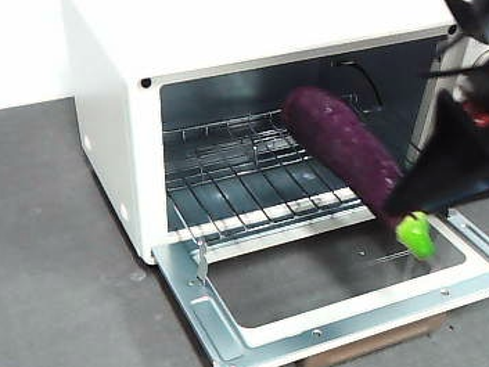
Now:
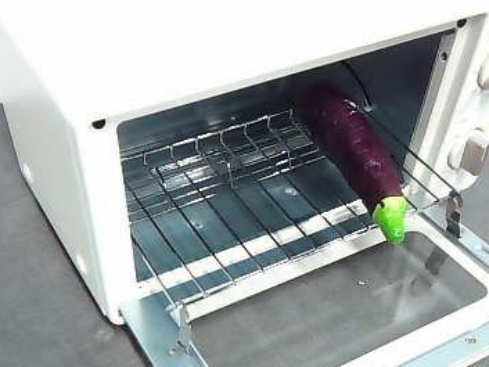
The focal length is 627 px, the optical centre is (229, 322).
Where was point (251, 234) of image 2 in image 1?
[271, 203]
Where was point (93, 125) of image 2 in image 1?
[141, 83]
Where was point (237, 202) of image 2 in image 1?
[263, 180]
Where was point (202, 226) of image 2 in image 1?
[231, 195]
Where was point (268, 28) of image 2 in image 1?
[288, 22]
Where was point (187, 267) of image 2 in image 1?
[214, 223]
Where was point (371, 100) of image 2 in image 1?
[383, 101]
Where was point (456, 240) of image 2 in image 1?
[445, 219]
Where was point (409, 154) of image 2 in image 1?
[411, 146]
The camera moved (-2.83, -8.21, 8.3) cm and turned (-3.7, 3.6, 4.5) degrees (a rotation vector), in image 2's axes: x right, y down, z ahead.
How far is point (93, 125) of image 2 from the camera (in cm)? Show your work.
Same point in image 1: (141, 83)
Lens distortion: small
Without the rotation = (141, 83) rotated by (3.7, -3.6, -4.5) degrees = (77, 42)
Parallax in y = 42 - 125 = -83 px
Pixels from centre = 42 - 322 = -280 px
Depth = (focal length × move down - pixels from centre × move ahead) / parallax = (627 × (-8.21) - (-280) × 8.3) / (-83) = (-5147.67 - (-2324)) / (-83) = -2823.67 / (-83) = 34.0 cm
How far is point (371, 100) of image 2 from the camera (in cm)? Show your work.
Same point in image 1: (383, 101)
Lens distortion: small
Without the rotation = (383, 101) rotated by (3.7, -3.6, -4.5) degrees = (326, 47)
Parallax in y = 47 - 100 = -53 px
Pixels from centre = 47 - 322 = -275 px
Depth = (focal length × move down - pixels from centre × move ahead) / parallax = (627 × (-8.21) - (-275) × 8.3) / (-53) = (-5147.67 - (-2282.5)) / (-53) = -2865.17 / (-53) = 54.1 cm
